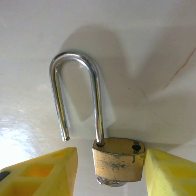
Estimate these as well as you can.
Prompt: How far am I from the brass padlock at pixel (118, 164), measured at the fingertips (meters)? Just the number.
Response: 0.007

